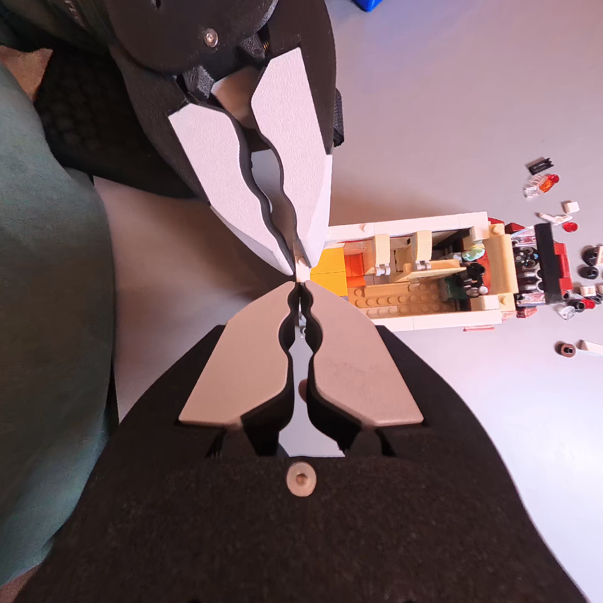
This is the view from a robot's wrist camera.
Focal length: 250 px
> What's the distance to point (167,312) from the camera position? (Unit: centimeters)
21.8 centimeters.
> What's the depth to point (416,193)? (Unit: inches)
8.5 inches.
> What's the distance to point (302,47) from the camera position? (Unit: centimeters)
10.3 centimeters.
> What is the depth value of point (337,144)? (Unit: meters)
0.159 meters.
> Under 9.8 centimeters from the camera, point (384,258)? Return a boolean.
False
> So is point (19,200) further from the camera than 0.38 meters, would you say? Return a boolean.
False
